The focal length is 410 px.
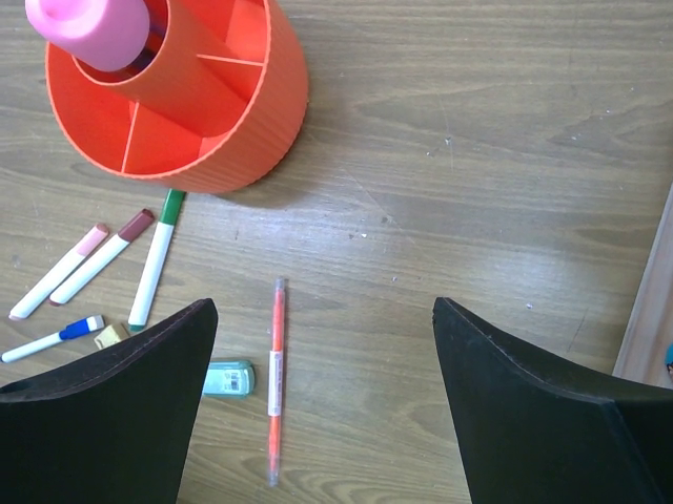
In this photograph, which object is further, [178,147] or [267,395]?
[267,395]

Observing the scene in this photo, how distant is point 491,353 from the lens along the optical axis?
0.302ft

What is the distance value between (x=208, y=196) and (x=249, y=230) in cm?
4.5

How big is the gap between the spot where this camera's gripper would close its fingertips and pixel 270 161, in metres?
0.15

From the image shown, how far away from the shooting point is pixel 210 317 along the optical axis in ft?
0.47

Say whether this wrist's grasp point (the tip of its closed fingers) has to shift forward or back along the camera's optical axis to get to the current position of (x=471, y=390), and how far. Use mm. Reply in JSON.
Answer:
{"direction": "back", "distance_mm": 43}

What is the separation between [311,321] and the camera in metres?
0.31

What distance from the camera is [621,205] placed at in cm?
26.1

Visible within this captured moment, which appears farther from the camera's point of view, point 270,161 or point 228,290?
point 228,290

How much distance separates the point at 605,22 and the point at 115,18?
0.29 m

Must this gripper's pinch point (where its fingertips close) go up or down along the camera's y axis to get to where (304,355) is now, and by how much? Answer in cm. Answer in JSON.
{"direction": "down", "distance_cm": 5.6}

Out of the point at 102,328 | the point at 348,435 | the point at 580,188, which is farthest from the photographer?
the point at 102,328

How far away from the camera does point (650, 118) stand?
0.846 ft

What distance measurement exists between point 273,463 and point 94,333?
7.53 inches

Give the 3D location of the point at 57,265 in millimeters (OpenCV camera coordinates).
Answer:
(-244, 9, 353)

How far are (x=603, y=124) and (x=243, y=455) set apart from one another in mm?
349

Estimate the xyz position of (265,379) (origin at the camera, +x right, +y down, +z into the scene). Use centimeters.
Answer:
(-5.7, 9.6, 31.7)

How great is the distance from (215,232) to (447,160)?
0.19 metres

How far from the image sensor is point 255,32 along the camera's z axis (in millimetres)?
320

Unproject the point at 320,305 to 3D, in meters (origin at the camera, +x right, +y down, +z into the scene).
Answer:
(-0.014, 0.038, 0.307)

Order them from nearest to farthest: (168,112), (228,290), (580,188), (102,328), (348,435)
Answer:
(168,112) < (580,188) < (348,435) < (228,290) < (102,328)

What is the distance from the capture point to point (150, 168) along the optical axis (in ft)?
0.83

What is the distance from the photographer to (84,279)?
350 millimetres

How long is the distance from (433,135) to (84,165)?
29.9 cm

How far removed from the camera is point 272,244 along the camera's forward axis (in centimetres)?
31.7

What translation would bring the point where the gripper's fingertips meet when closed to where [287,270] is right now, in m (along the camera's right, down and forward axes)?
(-0.033, -0.007, 0.165)

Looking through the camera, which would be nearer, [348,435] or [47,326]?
[348,435]
